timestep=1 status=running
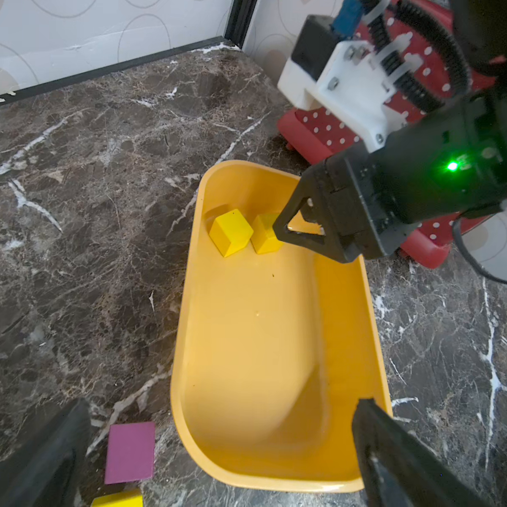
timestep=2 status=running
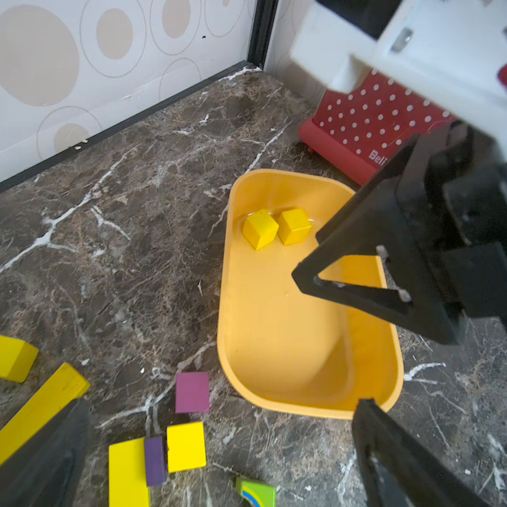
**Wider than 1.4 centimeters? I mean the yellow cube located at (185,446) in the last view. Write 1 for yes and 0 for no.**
1

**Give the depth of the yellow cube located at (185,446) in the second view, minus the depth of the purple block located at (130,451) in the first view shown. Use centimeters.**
4.8 centimeters

